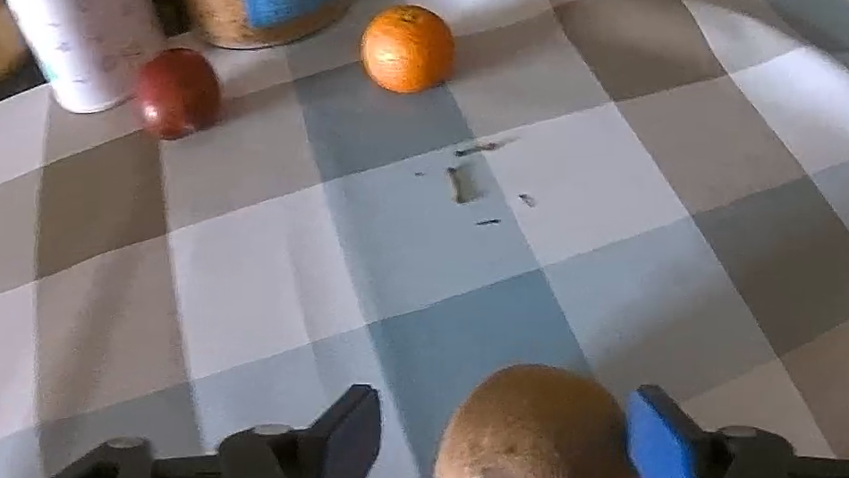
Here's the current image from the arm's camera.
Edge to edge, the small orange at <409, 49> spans 3.9 cm.
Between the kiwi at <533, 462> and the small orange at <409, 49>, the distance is 17.6 cm.
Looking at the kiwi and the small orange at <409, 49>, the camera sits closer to the kiwi.
